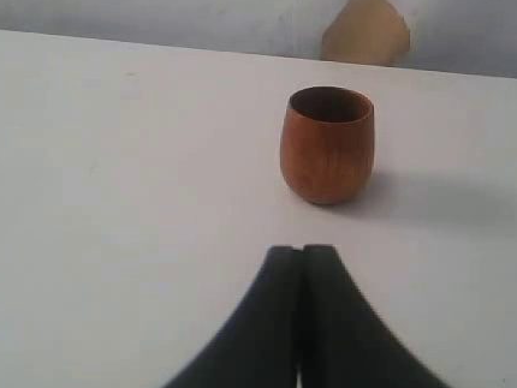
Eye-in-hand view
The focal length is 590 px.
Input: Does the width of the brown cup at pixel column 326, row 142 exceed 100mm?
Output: No
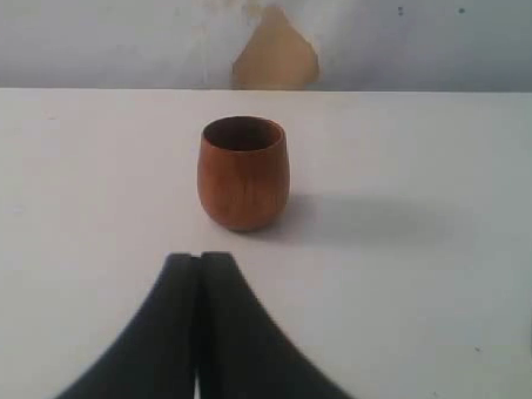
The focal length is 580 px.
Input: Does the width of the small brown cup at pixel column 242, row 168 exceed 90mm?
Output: No
